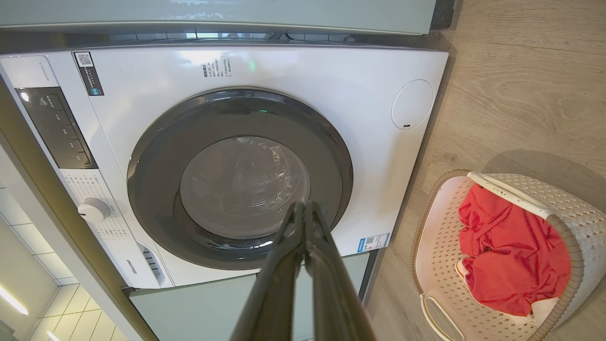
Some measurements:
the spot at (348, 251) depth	75.9 cm
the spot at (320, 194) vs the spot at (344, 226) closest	The spot at (320, 194)
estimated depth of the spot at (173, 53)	39.4 cm
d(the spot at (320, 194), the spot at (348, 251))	29.5 cm
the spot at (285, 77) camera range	44.5 cm
